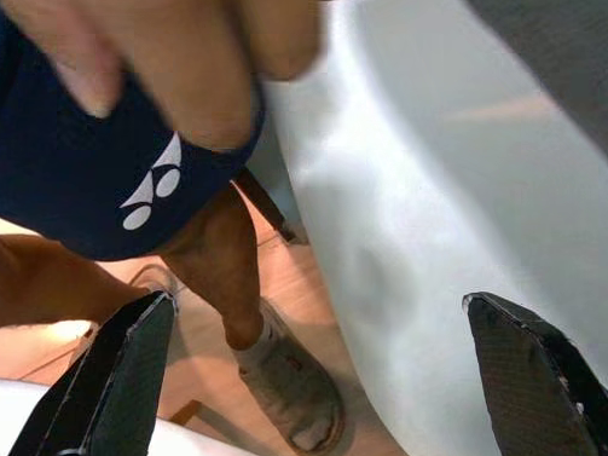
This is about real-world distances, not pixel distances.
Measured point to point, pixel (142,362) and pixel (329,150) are 0.227 metres apart.
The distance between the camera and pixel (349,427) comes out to 0.791 metres.
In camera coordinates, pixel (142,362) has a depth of 0.087 metres.
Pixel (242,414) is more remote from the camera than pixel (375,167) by 0.605 metres.
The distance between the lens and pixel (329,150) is 0.299 metres.
